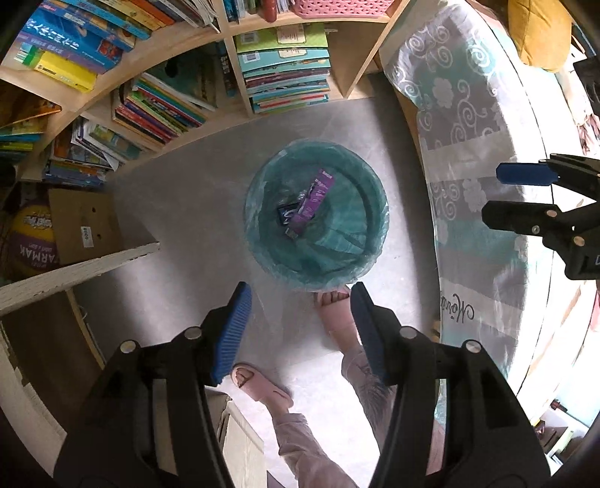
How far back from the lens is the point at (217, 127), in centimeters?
58.6 centimeters.
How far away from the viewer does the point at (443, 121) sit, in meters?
0.376 meters.
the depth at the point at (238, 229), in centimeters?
62.9 centimeters.
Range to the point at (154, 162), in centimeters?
58.0 centimeters.
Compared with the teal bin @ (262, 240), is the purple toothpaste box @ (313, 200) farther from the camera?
Yes.
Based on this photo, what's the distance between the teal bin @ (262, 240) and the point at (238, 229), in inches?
10.7 inches.
